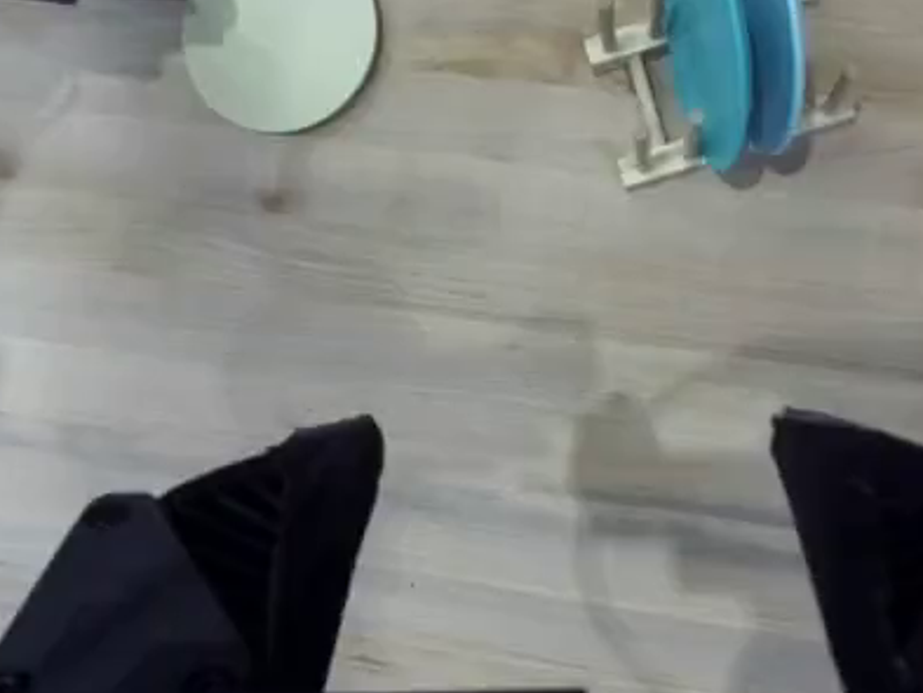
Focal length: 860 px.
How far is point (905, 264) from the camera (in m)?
0.460
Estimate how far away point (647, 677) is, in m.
0.469
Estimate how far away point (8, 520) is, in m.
0.508
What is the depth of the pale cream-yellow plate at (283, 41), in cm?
51.2
